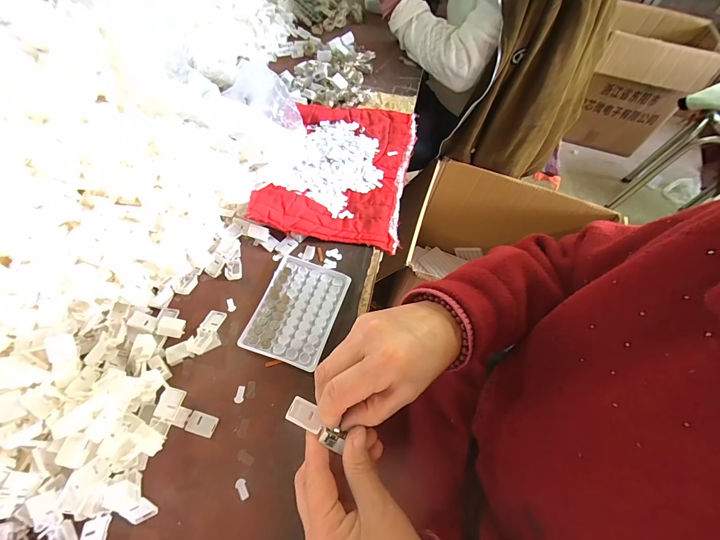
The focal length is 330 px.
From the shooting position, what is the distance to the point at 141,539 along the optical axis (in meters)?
0.287

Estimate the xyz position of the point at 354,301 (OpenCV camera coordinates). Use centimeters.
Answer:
(-0.8, 4.0, 41.7)

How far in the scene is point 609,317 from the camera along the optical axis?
0.227m

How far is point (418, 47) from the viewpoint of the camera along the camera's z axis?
26.85 inches

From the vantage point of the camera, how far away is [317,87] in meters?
0.606

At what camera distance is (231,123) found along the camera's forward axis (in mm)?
471

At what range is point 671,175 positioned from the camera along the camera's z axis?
5.508 feet

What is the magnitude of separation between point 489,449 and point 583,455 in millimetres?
101

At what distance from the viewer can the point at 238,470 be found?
0.317 m

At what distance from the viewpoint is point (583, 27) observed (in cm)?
57.7

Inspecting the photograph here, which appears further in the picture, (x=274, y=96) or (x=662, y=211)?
(x=662, y=211)

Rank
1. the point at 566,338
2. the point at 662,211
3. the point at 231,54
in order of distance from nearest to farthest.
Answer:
the point at 566,338, the point at 231,54, the point at 662,211

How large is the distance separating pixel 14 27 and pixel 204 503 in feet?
1.848

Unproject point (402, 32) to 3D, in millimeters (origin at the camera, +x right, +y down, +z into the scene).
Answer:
(91, -510, 703)

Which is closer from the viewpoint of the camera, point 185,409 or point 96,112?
point 185,409

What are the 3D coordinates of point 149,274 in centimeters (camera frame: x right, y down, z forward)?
(-23.8, 0.5, 36.9)

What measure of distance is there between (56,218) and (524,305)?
47.1 cm

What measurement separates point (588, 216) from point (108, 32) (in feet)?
3.439

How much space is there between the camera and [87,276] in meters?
0.344

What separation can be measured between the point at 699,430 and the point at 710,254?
0.098 m

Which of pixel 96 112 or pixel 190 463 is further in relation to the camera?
pixel 96 112

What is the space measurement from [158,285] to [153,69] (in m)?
0.283

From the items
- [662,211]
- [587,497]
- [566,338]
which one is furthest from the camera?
[662,211]
